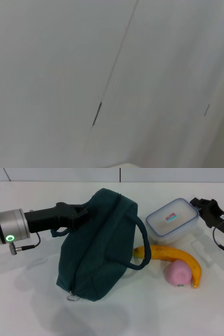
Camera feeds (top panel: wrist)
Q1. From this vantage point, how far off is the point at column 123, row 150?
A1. The camera is 82 centimetres from the point at column 123, row 150.

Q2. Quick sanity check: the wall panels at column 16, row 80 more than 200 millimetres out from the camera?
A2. yes

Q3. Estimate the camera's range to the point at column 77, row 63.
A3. Roughly 54 centimetres.

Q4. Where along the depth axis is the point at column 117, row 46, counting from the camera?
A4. Looks like 62 centimetres.

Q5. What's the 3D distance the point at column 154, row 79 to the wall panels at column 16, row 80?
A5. Straight line: 41 centimetres.

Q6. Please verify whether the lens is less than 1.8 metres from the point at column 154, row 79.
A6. yes

